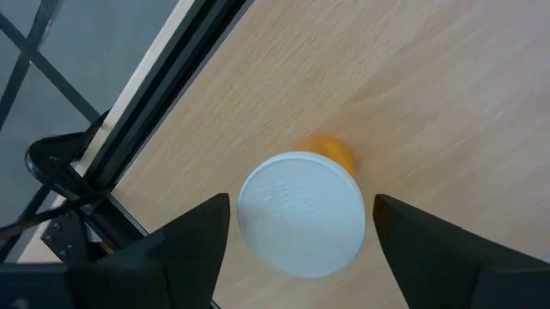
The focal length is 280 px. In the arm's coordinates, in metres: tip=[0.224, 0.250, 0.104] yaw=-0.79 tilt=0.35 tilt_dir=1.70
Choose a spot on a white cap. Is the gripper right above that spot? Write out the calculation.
White cap: pixel (300, 225)
Spot straight below the gripper: (303, 205)
Error right in the image ~ 0.003 m
Error up in the image ~ -0.001 m
Image right, in the arm's axes = (cos(yaw), sin(yaw)) = (cos(-0.79), sin(-0.79)) = (0.704, -0.710)
Image up, in the arm's axes = (-sin(yaw), cos(yaw)) = (0.710, 0.704)
Move = error right * image right + error up * image up = 0.003 * (0.704, -0.710) + (-0.001) * (0.710, 0.704) = (0.001, -0.003) m
Goal = tip + move = (0.224, 0.250) + (0.001, -0.003) = (0.225, 0.247) m
Length of the move = sqrt(0.001**2 + (-0.003)**2) = 0.003 m
Lined up (within 0.02 m)? 0.003 < 0.02, so yes
